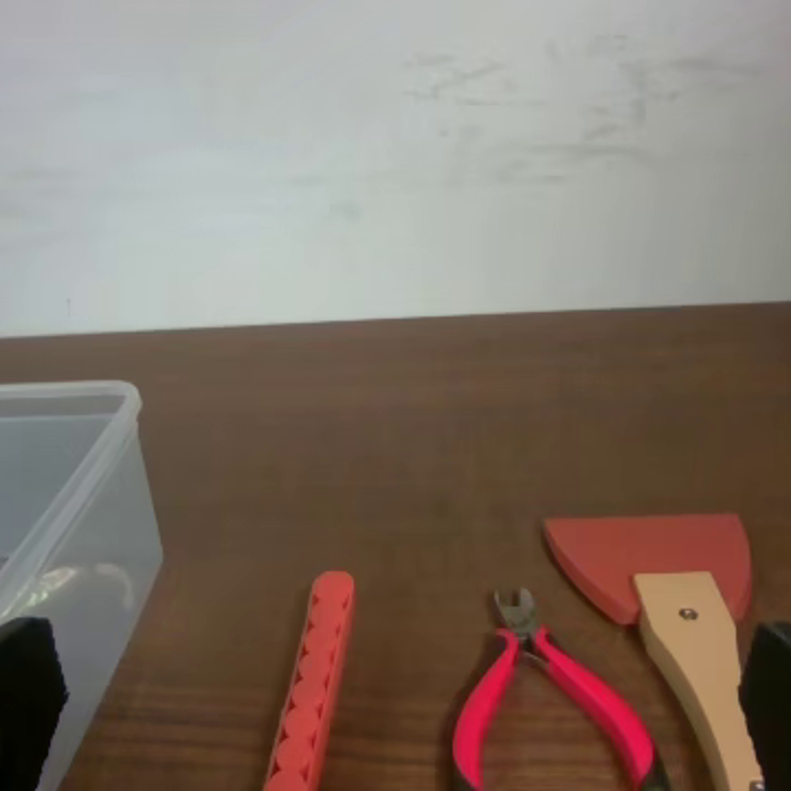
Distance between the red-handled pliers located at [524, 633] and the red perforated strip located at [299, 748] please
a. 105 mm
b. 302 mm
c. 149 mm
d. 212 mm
a. 105 mm
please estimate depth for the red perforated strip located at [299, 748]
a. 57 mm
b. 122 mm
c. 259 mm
c. 259 mm
